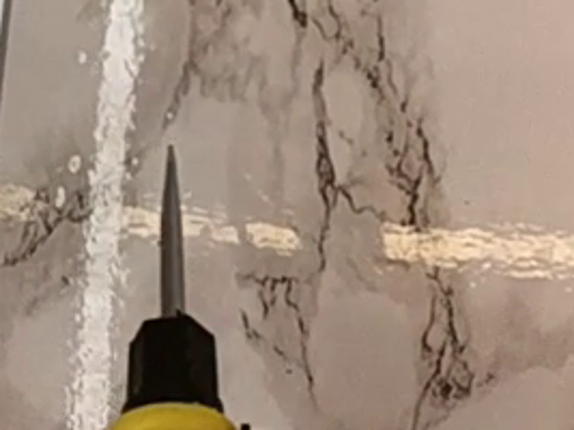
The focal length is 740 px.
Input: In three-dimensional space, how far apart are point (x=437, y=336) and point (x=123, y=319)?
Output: roughly 75 mm
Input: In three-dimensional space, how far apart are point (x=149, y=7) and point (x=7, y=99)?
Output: roughly 44 mm
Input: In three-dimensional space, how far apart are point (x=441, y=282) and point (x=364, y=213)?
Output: roughly 25 mm
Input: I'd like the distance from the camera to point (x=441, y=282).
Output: roughly 173 mm
